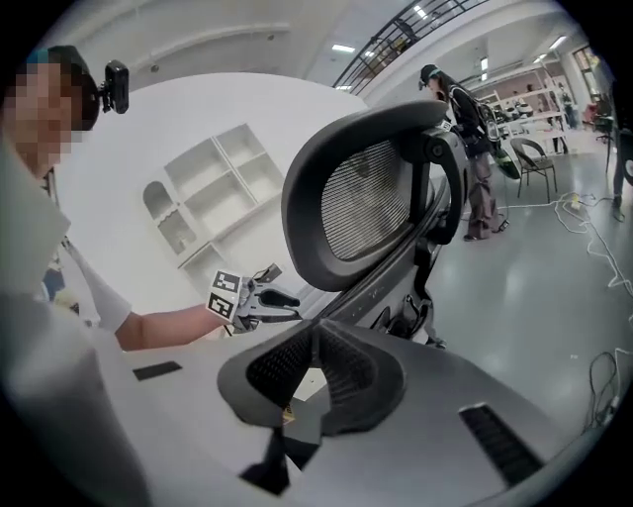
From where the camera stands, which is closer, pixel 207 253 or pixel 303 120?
pixel 207 253

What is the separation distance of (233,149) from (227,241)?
0.75 metres

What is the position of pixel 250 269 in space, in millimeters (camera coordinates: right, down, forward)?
(-521, 161, 1107)

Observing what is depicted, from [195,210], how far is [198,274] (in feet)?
1.49

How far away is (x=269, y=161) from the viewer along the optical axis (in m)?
0.99

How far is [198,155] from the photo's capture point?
794 millimetres

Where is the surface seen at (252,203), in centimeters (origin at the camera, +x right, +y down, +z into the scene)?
(-50.7, -36.1, 109.3)

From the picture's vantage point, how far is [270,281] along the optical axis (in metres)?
1.06

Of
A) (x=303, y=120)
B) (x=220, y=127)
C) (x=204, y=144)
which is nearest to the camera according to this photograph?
(x=204, y=144)

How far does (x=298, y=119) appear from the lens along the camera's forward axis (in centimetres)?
120.0

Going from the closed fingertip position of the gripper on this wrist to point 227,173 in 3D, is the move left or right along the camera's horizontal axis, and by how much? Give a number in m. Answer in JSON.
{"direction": "left", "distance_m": 0.580}

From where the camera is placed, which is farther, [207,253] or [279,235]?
[279,235]

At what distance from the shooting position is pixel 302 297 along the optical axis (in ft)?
2.40

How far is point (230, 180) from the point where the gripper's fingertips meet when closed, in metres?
1.17

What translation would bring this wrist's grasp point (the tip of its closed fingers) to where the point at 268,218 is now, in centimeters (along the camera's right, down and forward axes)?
(-38.3, -30.2, 104.4)

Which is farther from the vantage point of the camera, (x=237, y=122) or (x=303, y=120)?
(x=303, y=120)

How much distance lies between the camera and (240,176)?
884 millimetres

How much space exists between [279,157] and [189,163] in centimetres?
71.7

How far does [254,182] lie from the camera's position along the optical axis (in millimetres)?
1098

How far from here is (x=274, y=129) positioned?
1.11m

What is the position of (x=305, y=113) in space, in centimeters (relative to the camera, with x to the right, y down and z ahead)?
(-12.5, -140.7, 122.6)

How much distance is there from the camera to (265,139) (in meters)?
1.09

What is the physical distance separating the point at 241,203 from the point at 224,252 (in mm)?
395

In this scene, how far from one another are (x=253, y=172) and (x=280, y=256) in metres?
0.72

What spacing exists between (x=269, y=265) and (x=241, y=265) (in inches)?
8.55

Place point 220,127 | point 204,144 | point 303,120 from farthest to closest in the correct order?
point 303,120 > point 220,127 > point 204,144
